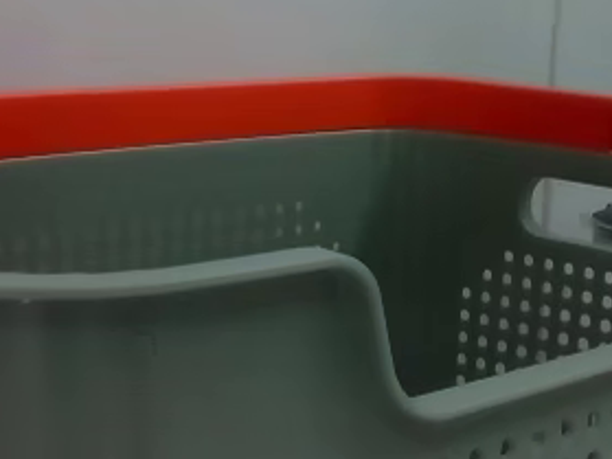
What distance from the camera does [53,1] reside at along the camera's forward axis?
52.1 centimetres

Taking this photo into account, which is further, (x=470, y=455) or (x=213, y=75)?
(x=213, y=75)

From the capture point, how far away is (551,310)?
57.2 centimetres

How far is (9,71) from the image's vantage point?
1.688 ft

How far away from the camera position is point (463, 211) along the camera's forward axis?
0.593 meters

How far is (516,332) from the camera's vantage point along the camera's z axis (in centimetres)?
58.4

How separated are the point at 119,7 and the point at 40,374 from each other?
33.2 cm

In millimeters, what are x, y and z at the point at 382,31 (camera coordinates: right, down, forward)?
(38, -97, 648)

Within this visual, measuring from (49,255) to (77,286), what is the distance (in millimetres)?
280

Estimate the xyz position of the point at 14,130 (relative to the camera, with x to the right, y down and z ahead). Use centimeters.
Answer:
(-10.5, -3.6, 48.4)

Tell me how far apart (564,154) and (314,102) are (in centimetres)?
11.0

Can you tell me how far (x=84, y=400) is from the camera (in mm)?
234

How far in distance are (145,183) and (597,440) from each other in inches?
9.88

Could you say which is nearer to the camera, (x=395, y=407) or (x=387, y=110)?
(x=395, y=407)

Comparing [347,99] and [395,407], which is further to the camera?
[347,99]

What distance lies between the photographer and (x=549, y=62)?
745 millimetres

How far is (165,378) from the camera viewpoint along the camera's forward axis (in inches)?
9.42

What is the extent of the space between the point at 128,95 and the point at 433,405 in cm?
27.2

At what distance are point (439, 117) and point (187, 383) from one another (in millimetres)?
371

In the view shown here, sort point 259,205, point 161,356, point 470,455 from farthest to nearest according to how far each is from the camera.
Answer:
point 259,205, point 470,455, point 161,356

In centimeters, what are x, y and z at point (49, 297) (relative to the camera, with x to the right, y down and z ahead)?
(-4.2, 1.1, 22.5)

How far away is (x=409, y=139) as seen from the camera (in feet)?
1.966

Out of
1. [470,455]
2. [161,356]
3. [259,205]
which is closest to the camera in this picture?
[161,356]
